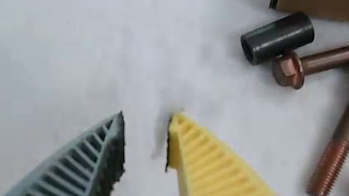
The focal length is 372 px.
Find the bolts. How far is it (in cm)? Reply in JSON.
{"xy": [347, 127], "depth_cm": 18.0}
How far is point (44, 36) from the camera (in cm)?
25.1
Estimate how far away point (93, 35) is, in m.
0.243
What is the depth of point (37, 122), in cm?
22.1
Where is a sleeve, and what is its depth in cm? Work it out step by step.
Location: (277, 38)
Edge pixels: (244, 52), (312, 24)
Apparent size = sqrt((312 - 244)**2 + (52 - 24)**2) = 74 px
Real size ~ 3.8 cm
Depth = focal length * real size / apparent size = 372 * 3.8 / 74 = 19.1 cm
